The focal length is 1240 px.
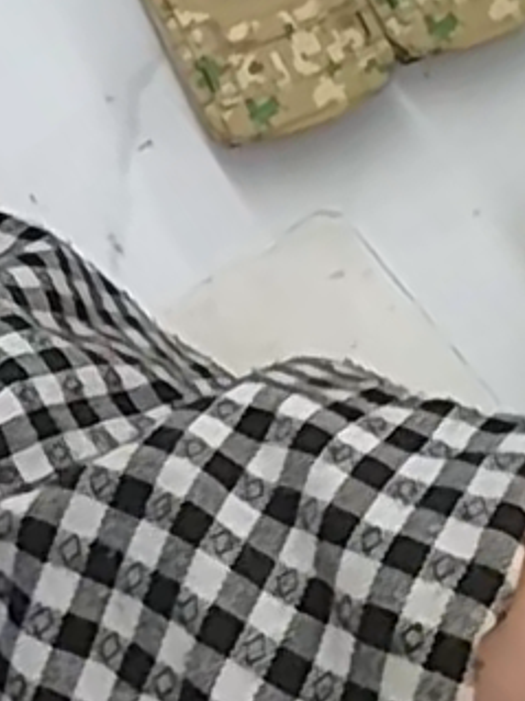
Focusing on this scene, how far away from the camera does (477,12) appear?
30.6 cm

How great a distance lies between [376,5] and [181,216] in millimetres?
72

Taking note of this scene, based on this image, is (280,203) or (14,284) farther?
(280,203)

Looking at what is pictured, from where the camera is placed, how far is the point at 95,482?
172 mm

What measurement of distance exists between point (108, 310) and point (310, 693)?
105 mm

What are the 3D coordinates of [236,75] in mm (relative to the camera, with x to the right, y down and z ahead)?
(-6, -67, 299)

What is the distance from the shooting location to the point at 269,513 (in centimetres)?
17.1

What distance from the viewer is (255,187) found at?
0.309 meters

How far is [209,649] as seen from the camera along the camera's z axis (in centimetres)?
16.2

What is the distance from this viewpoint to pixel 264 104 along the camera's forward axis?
0.297 metres

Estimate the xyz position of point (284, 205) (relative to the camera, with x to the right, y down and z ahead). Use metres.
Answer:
(0.005, -0.036, 0.308)

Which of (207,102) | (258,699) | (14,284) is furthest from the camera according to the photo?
(207,102)

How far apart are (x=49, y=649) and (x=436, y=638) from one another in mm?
53

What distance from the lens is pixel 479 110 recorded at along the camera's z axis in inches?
12.20

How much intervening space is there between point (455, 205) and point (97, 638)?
171 millimetres

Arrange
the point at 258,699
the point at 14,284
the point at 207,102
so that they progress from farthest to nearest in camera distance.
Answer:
the point at 207,102 > the point at 14,284 > the point at 258,699

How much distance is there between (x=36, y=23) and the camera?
0.334 metres

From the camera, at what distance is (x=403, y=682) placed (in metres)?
0.154

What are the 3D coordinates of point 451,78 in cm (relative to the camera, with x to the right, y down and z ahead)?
(4.8, -6.9, 30.9)

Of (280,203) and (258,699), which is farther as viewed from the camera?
(280,203)

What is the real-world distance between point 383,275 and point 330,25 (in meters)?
0.064
